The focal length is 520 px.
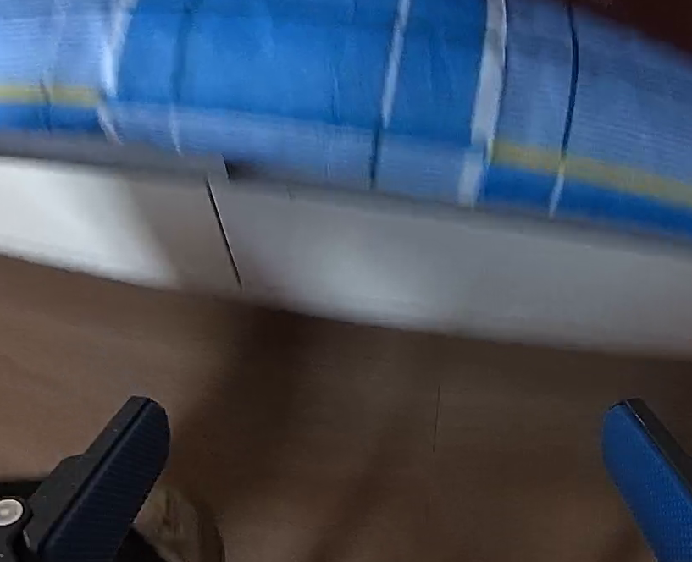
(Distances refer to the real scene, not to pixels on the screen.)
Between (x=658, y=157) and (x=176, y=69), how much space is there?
0.794ft

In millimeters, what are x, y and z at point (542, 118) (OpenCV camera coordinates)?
(90, -74, 220)

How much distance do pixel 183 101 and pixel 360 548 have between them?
0.456 metres

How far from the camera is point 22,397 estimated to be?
0.559m

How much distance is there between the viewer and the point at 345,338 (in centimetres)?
59.6

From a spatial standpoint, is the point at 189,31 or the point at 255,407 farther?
the point at 255,407

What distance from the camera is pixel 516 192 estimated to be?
0.237 meters

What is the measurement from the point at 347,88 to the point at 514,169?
8.6 cm

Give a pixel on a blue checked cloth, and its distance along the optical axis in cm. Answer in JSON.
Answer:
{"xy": [253, 55], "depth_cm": 23.0}

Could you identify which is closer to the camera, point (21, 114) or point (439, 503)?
point (21, 114)

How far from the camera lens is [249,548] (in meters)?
0.494

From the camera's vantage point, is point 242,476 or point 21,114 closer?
point 21,114

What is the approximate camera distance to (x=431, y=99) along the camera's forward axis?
8.80 inches

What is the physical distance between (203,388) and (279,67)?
0.426 m

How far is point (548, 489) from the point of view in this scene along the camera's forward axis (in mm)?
516

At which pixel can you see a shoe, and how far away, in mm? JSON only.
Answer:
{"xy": [185, 537], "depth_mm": 425}

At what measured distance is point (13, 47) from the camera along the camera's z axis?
239 mm

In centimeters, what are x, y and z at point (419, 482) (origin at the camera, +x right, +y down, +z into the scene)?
(7.5, 21.6, 52.5)

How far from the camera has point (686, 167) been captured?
214 millimetres
